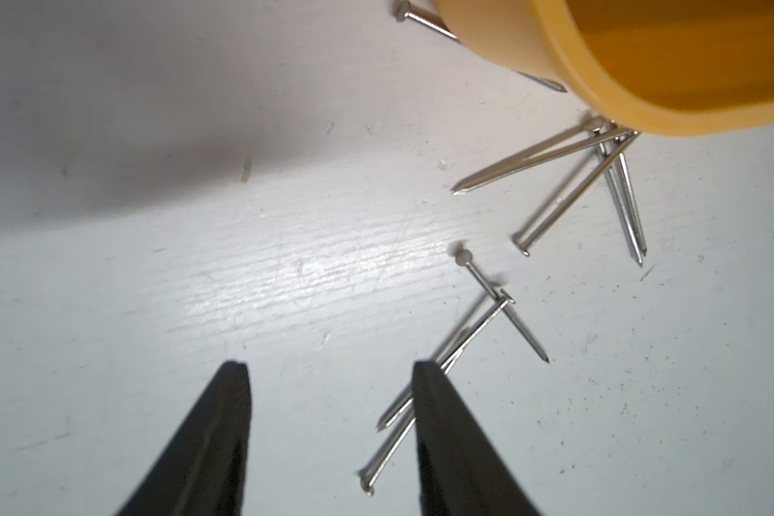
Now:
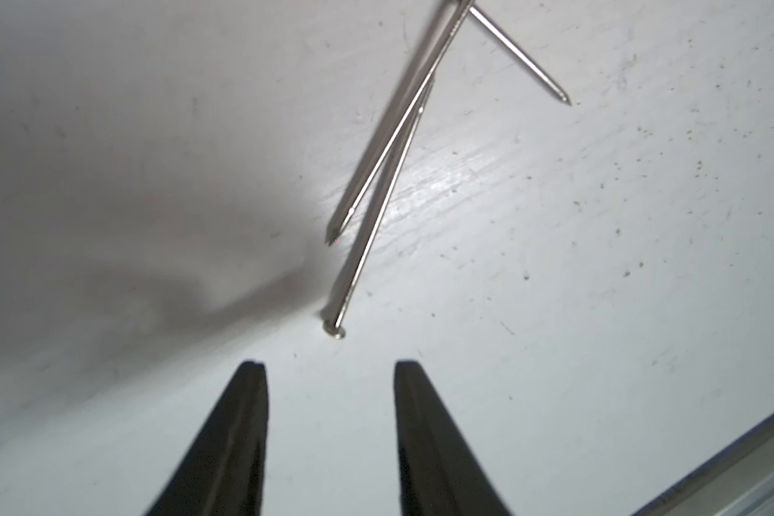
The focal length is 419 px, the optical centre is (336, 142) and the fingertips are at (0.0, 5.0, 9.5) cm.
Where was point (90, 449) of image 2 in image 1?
out of view
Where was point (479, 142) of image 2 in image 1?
[486, 377]
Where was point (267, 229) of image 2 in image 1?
[342, 415]
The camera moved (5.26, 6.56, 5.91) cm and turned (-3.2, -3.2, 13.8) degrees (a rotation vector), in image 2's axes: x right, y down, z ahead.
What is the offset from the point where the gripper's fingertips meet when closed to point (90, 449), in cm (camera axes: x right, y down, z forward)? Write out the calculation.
Same point in image 1: out of view, so can't triangulate
Depth by eye: about 10.9 cm
Right of the camera: about -6.4 cm
Down from the camera: about 7.5 cm
Offset = (right, down, depth) - fingertips = (-6.4, 7.5, 10.9) - (0.0, 5.0, 9.5) = (-6.4, 2.5, 1.4) cm
Between the fingers? no
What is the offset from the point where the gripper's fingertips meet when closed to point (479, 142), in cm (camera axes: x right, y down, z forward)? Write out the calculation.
Same point in image 1: (486, 377)
Lens distortion: small, but non-square pixels can throw off triangulation
Depth by eye: about 12.1 cm
Right of the camera = (x - centre x) * depth / focal length = (479 - 336) * 12.1 / 419 = 4.1 cm
Down from the camera = (y - centre y) * depth / focal length = (142 - 142) * 12.1 / 419 = 0.0 cm
Offset = (right, down, depth) - fingertips = (4.1, 0.0, 12.1) - (0.0, 5.0, 9.5) = (4.1, -5.0, 2.6) cm
Between the fingers? no
